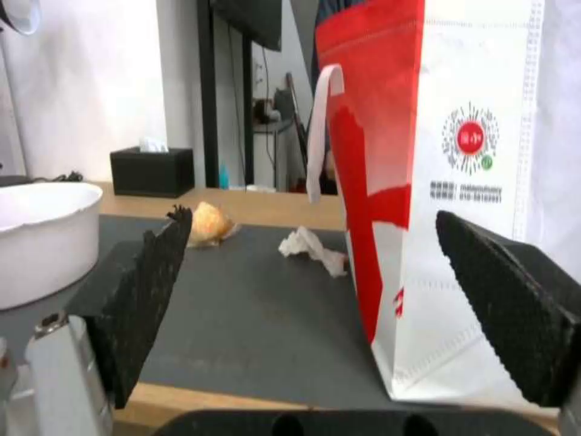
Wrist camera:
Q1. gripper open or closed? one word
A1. open

Q2. Pick the farther one: the beige wrapped ball at (209, 224) or the spot at (404, 372). Answer in a sentence.
A2. Between the beige wrapped ball at (209, 224) and the spot at (404, 372), the greater distance from the camera belongs to the beige wrapped ball at (209, 224).

Q3. Camera-to-spot at (313, 184) range? No need to be exact. Answer in a sentence.
A3. Measured from the camera, the spot at (313, 184) is 37 cm away.

Q4. The crumpled white tissue at (311, 248) vs the takeout bag at (436, 200): is the first one farther from the camera?
A4. Yes.

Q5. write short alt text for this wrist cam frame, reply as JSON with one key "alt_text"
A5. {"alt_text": "Robot gripper's view of a table with a bag, a bowl and a few small items on a dark mat"}

Q6. Of the white bowl at (43, 234) and the spot at (131, 338), which sits deeper in the scene? Answer in a sentence.
A6. Between the white bowl at (43, 234) and the spot at (131, 338), the more distant from the lens is the white bowl at (43, 234).

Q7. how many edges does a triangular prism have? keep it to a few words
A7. nine edges

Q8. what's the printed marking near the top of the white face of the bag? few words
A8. red circle with radiating dark marks

